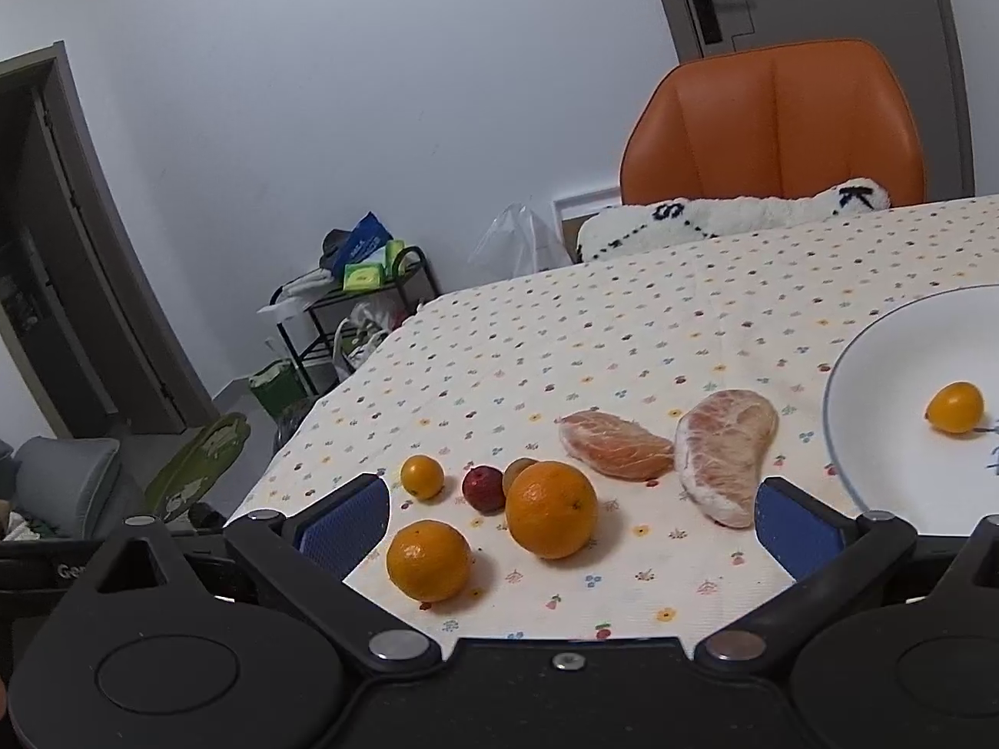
The orange at pixel 550,502: how wide? Tell me briefly.
0.041 meters or so.
which of the orange at pixel 550,502 and the dark fruit at pixel 482,482 does the camera see from farther away
Tell me briefly.
It's the dark fruit.
What's the depth to the small yellow fruit at pixel 956,409? Tell me briefly.
Estimated at 0.216 meters.
